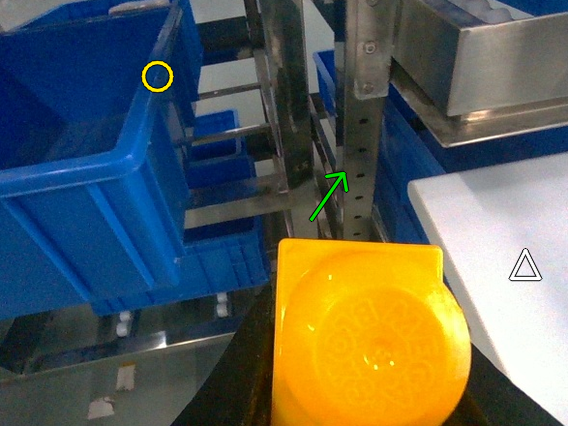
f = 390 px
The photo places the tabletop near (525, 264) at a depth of 34.1 cm.
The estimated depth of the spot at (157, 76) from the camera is 40.3 cm.
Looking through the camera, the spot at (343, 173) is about 54.7 cm away.
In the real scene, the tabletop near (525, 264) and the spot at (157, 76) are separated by 39.8 cm, point to point.
